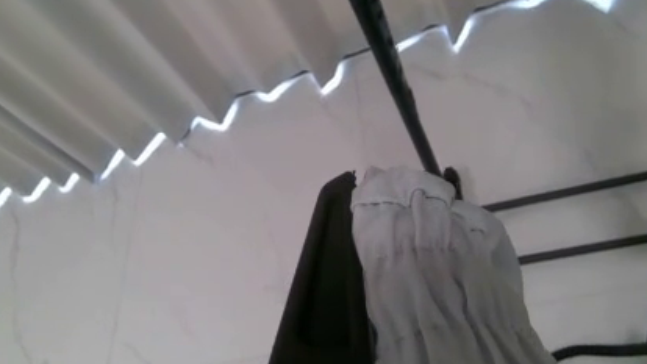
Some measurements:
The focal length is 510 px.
Determine whether point <255, 127> or point <132, 339> is closer to the camera.
point <132, 339>
Guess how far point <61, 5> is from the lens.
about 1.29 meters
Can you tell how far point <108, 244> is from the camera?
about 1.58 meters
